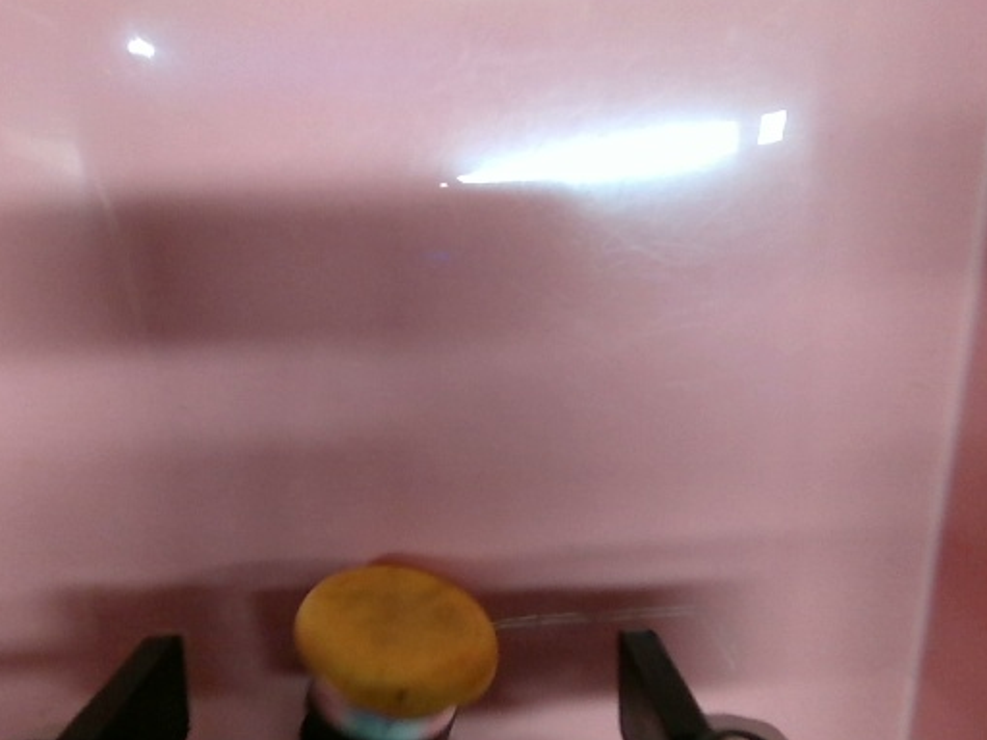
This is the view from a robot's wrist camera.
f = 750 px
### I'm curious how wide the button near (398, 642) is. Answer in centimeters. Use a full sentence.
The button near (398, 642) has a width of 4 centimeters.

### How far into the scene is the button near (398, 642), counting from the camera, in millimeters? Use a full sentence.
The button near (398, 642) appears at a camera distance of 148 millimeters.

